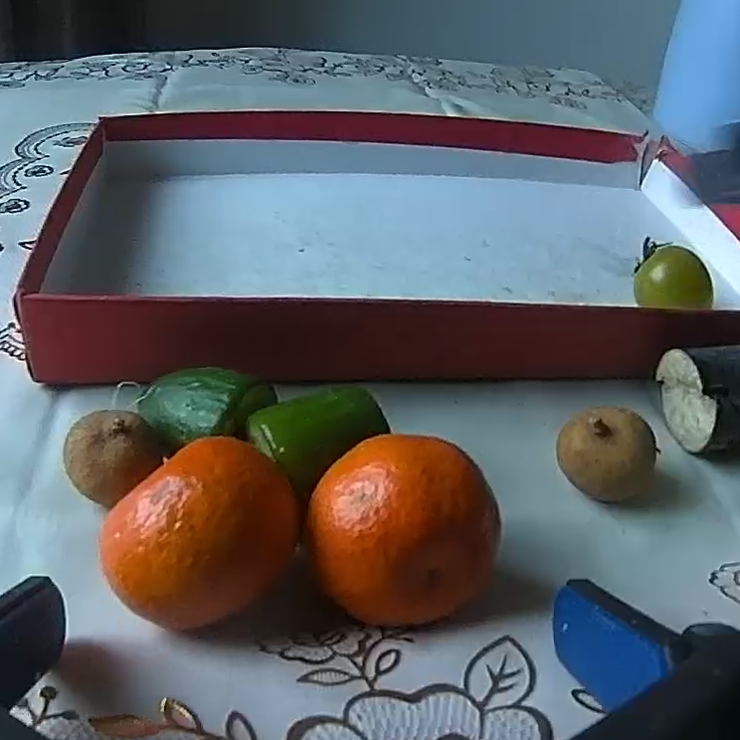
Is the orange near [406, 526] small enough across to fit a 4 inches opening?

Yes.

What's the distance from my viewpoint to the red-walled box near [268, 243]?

12.4 inches.

